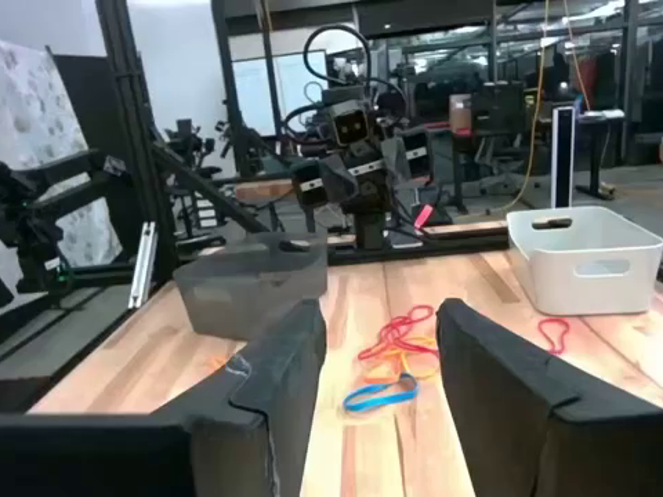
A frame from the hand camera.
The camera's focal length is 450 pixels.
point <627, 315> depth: 1.6 ft
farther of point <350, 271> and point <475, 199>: point <475, 199>
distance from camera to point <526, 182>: 10.0 ft
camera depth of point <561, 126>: 8.6 ft
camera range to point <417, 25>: 9.7 ft
